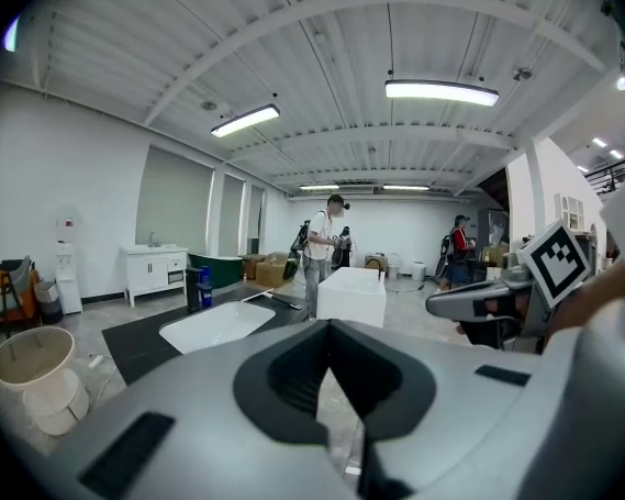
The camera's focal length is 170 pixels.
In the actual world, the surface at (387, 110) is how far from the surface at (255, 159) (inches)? 118.8 inches.
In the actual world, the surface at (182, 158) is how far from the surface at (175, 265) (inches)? 79.2 inches.
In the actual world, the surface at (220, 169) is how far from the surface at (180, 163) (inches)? 36.9 inches.
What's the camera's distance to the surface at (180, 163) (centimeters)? 247.9 centimeters.
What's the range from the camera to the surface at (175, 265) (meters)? 2.248 meters.
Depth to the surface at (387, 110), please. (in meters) 1.629 meters.
